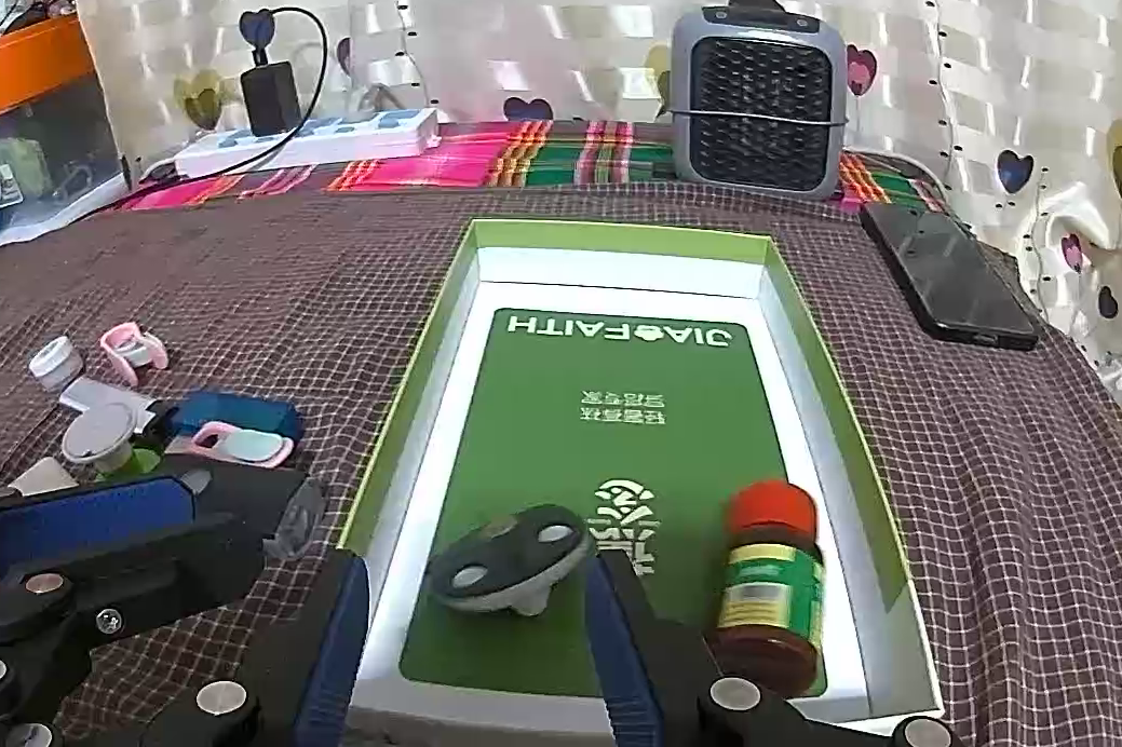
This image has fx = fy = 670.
**If the robot picked up the black phone and carried it over to the white power strip, would it move up or down in the image? Format: JSON**
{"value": "up"}

**Which direction in the image, down or up, should the dark round disc be moved toward the white power strip? Format: JSON**
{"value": "up"}

**In this photo, with respect to the green box lid, does the dark round disc appear left or right? Format: JSON**
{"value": "left"}

**The black phone is the destination. Which way should the red-capped brown bottle be pushed: left or right? Format: JSON**
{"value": "right"}

**Depth from the camera, the grey mini heater as reference: is the green box lid closer or farther? Format: JSON**
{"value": "closer"}

**Getting the dark round disc to the orange-lidded bin at x=11, y=110 means moving it which way on screen, right or left? Format: JSON**
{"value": "left"}

**In comparison with the white power strip, is the black phone positioned left or right in the photo? Format: JSON**
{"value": "right"}

